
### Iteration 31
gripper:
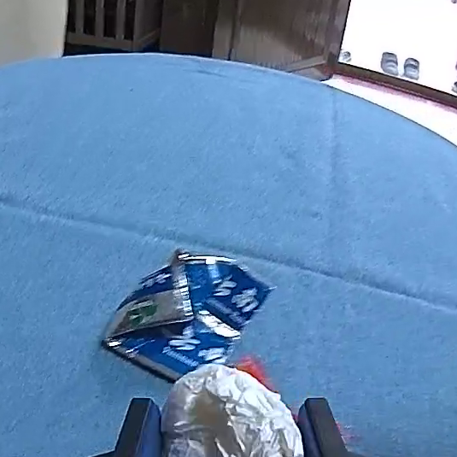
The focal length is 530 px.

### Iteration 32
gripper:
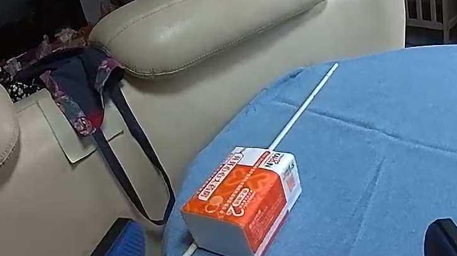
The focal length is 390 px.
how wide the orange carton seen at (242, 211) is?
105 millimeters.
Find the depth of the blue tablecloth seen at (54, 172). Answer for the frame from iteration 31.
453 millimeters.
